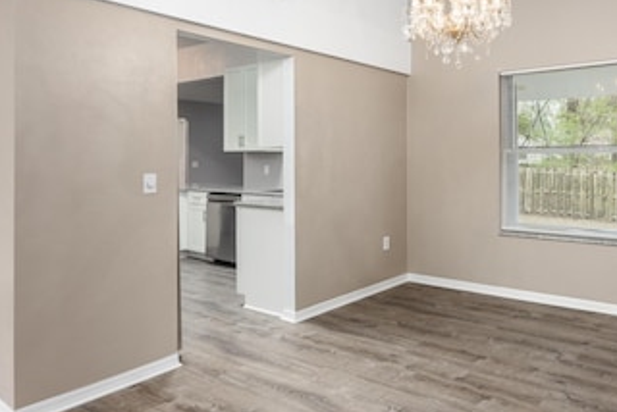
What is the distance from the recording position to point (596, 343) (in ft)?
11.1

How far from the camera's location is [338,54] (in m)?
4.44

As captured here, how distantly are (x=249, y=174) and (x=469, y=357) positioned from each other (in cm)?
358

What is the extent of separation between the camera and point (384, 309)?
180 inches

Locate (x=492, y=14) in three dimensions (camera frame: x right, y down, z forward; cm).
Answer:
(109, -113, 273)

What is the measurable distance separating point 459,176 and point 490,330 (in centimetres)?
160

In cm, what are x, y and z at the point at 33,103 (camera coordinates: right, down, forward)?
(-134, -56, 296)

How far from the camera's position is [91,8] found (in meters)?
3.09

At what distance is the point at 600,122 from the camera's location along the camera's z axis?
3916 millimetres

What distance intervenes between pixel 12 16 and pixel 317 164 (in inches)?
89.7

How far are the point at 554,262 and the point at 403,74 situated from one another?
239cm

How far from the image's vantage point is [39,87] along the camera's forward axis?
2.97m

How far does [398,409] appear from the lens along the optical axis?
2834mm

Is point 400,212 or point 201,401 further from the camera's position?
point 400,212

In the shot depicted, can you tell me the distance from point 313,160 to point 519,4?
235 cm

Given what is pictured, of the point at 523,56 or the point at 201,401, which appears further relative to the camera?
the point at 523,56

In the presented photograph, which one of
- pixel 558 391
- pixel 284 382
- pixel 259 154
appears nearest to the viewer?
pixel 558 391

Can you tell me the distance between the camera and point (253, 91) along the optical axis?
556 cm

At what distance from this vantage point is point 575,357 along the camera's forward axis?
321cm

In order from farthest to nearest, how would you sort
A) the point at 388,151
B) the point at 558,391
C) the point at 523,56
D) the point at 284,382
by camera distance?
the point at 388,151
the point at 523,56
the point at 284,382
the point at 558,391

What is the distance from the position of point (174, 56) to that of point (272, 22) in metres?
0.87

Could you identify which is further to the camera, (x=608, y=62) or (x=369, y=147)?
(x=369, y=147)

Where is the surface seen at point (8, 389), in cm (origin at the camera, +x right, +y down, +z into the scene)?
(-142, 88, 310)
